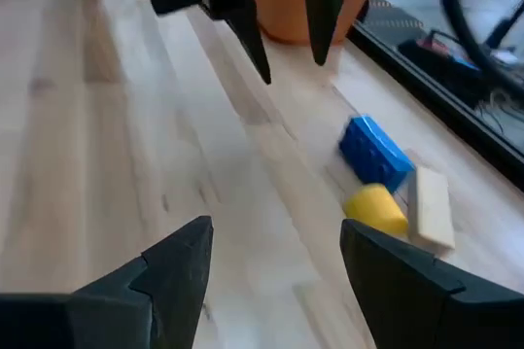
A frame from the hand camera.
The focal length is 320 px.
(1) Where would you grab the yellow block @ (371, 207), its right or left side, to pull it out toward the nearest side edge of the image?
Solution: right
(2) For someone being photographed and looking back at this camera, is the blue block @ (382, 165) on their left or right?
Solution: left
